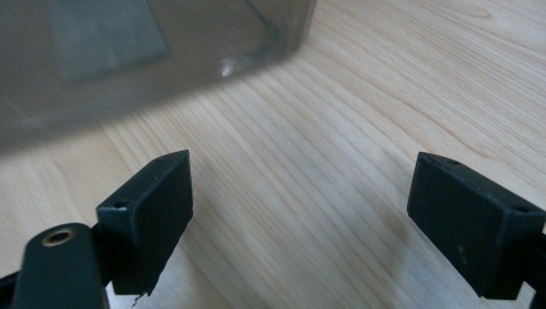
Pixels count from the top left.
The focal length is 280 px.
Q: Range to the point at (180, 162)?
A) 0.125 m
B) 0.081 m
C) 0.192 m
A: B) 0.081 m
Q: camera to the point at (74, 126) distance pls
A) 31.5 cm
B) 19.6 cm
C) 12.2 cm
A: C) 12.2 cm
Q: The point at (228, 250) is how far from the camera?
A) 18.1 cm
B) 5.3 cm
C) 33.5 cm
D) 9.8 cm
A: D) 9.8 cm
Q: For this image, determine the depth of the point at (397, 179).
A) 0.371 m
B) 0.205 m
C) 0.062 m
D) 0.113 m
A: D) 0.113 m
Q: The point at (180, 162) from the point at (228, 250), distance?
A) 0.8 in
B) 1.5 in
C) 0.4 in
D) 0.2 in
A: B) 1.5 in
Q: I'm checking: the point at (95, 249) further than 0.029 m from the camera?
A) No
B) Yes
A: B) Yes
